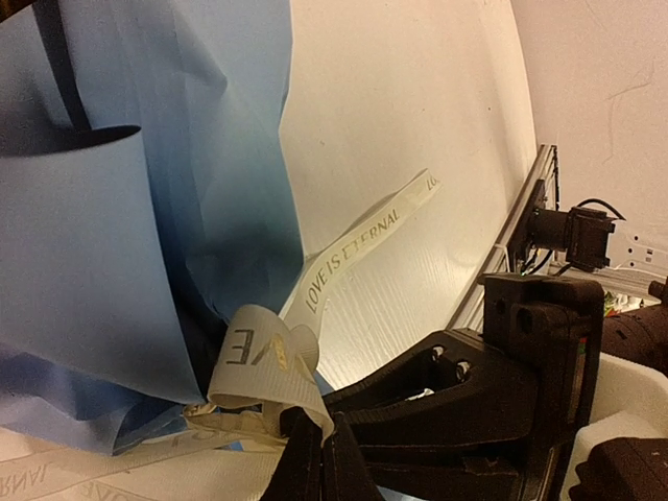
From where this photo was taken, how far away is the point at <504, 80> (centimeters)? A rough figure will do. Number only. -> 40
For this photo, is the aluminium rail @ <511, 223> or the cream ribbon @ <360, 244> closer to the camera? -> cream ribbon
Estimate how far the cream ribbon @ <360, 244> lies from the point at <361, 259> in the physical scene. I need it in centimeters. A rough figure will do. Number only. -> 1
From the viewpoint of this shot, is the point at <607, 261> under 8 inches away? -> no
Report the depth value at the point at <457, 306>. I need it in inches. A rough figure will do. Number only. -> 15
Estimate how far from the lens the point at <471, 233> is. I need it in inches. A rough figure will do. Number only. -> 15
